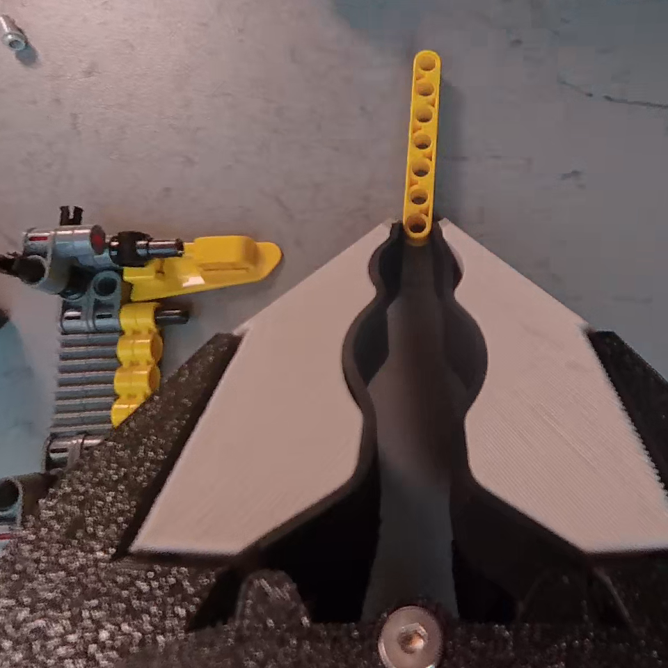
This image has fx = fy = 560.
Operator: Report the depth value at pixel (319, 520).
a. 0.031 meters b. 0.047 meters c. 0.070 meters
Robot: c. 0.070 meters
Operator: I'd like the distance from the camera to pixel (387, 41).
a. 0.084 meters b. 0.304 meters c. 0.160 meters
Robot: c. 0.160 meters
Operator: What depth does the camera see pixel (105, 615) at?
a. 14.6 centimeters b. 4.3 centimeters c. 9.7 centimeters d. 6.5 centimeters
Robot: d. 6.5 centimeters
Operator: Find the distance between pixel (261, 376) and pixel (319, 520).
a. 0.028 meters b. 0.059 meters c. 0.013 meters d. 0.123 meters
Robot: a. 0.028 meters
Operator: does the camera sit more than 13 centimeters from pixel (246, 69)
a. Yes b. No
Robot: a. Yes
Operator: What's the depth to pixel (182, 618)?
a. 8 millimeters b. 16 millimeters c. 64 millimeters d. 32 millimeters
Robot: c. 64 millimeters
